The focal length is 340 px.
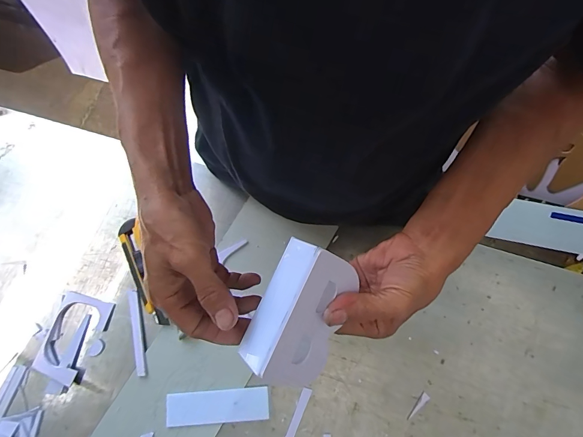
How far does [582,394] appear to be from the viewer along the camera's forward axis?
0.440m

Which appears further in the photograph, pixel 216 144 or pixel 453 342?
pixel 453 342

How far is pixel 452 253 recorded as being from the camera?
11.99 inches

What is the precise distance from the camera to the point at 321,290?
271 millimetres

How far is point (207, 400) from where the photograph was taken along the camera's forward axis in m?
0.449

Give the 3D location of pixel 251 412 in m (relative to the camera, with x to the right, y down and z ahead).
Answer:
(-0.052, 0.251, 0.443)

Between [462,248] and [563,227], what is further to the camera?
[563,227]

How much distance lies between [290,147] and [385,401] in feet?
1.155

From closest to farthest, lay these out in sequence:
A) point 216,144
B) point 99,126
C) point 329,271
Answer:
point 329,271 → point 216,144 → point 99,126

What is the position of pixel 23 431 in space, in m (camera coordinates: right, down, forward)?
(-0.352, 0.280, 0.448)

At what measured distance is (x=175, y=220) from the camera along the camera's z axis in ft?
0.881

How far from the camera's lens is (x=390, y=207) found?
37.2 centimetres

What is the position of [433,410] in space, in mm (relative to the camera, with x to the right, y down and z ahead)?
(182, 246, 440)

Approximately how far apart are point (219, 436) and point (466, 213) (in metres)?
0.402

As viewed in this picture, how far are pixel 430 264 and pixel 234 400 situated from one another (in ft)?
1.038

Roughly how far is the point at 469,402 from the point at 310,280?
0.335 meters

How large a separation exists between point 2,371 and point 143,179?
41.3cm

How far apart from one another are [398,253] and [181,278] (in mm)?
194

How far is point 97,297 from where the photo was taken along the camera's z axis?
0.492 metres

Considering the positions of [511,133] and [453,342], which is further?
[453,342]

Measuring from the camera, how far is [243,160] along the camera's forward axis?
1.145 feet

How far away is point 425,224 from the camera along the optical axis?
32.0 cm

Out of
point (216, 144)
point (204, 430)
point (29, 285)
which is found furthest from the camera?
point (29, 285)
